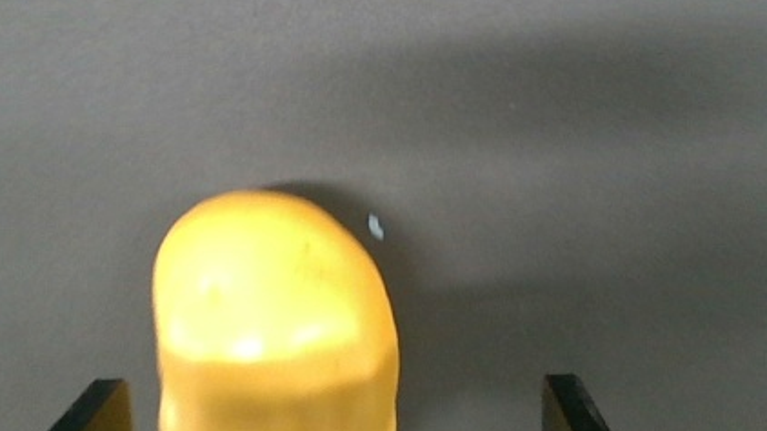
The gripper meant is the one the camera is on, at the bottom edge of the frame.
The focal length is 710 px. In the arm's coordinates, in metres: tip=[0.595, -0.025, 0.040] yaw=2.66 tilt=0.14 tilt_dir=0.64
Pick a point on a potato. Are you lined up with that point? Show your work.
Potato: pixel (273, 370)
Spot straight below the gripper: (341, 414)
Error right in the picture ~ -0.015 m
Error up in the picture ~ 0.014 m
Picture right, in the arm's axes = (cos(yaw), sin(yaw)) = (cos(2.66), sin(2.66)) = (-0.886, 0.463)
Picture up, in the arm's axes = (-sin(yaw), cos(yaw)) = (-0.463, -0.886)
Move = error right * picture right + error up * picture up = -0.015 * (-0.886, 0.463) + 0.014 * (-0.463, -0.886) = (0.007, -0.019) m
New position = tip + move = (0.595, -0.025) + (0.007, -0.019) = (0.602, -0.044) m
Length of the move = sqrt(0.007**2 + (-0.019)**2) = 0.02025 m
Lined up (within 0.02 m)? 0.02025 >= 0.02, so no
